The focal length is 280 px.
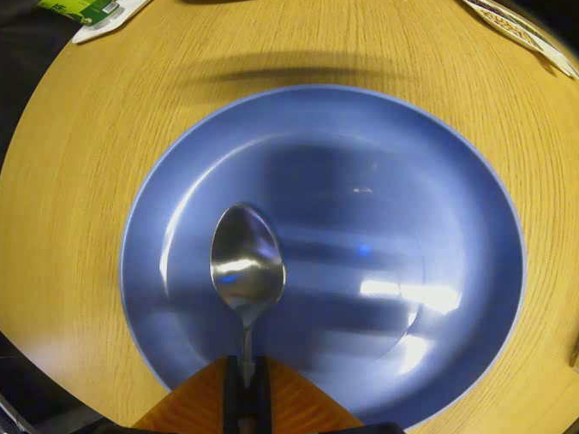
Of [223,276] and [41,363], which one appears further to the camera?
[41,363]

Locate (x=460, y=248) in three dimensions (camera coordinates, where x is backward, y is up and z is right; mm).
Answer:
(-121, -14, 86)

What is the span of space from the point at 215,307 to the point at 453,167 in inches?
5.97

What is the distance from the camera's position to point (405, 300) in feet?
0.41

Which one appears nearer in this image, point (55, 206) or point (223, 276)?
point (223, 276)

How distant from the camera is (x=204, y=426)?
6.3 cm

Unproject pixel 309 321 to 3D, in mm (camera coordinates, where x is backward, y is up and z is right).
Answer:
(-133, -60, 11)

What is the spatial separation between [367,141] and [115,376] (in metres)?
0.27

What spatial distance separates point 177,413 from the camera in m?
0.07

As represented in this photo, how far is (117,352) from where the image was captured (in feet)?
0.53

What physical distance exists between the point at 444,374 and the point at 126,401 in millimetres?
241

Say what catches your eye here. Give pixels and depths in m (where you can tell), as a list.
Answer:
- silver spoon [246,264]: 0.139 m
- green packet [85,2]
- big blue plate [380,191]: 0.136 m

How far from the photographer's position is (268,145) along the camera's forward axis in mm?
149

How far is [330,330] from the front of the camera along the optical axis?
130 millimetres

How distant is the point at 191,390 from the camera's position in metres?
0.09

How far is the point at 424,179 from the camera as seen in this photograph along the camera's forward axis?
0.425 ft

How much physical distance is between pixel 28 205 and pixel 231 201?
259mm
